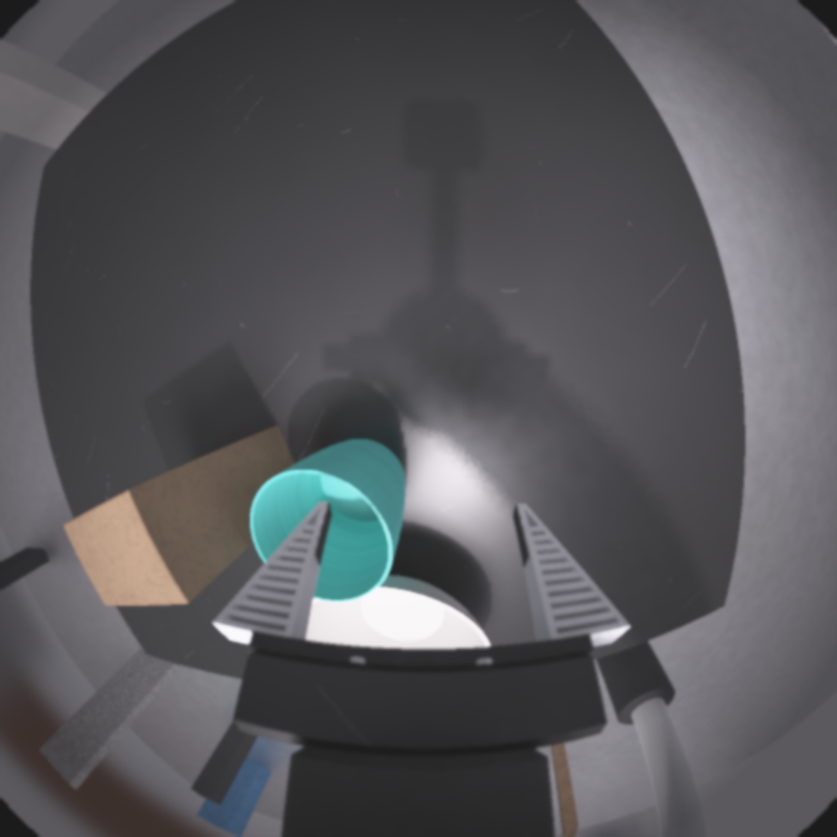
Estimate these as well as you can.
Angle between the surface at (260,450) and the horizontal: 90 degrees
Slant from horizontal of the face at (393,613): 0 degrees
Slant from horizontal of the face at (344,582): 89 degrees
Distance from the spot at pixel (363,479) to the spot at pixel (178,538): 10.9 cm
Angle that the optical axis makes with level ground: 78 degrees
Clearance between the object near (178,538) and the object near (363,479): 0.9 cm
